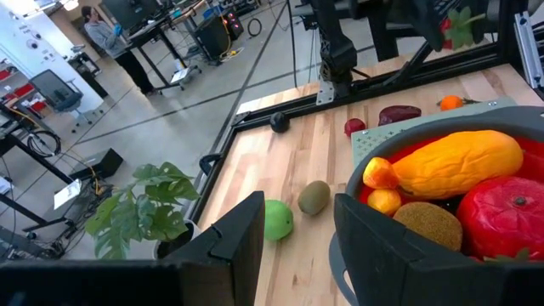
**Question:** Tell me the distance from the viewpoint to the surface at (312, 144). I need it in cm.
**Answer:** roughly 70.0 cm

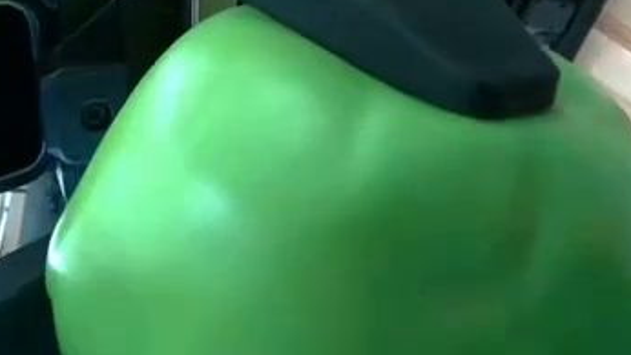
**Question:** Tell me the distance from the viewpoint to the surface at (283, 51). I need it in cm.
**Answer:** roughly 6.8 cm

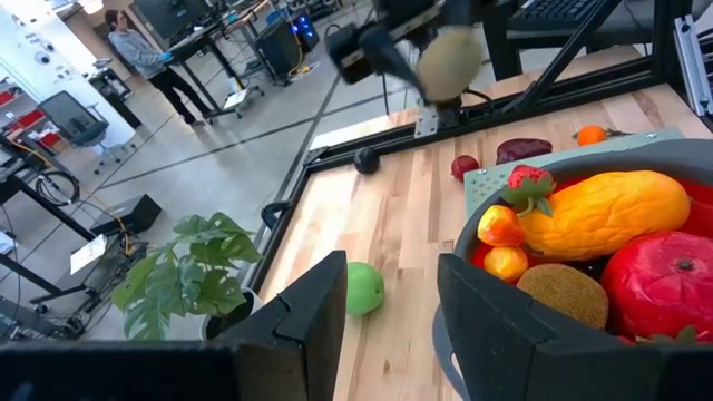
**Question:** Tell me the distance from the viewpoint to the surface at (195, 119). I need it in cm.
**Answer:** roughly 477.2 cm

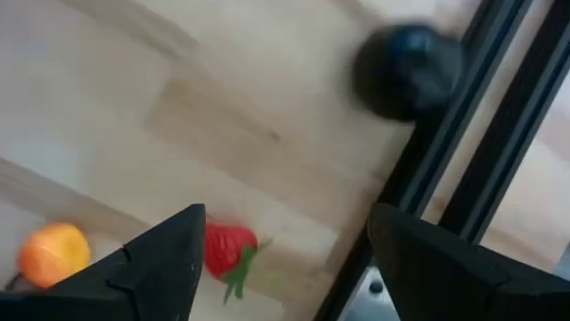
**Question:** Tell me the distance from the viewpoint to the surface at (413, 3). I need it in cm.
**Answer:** roughly 22.5 cm

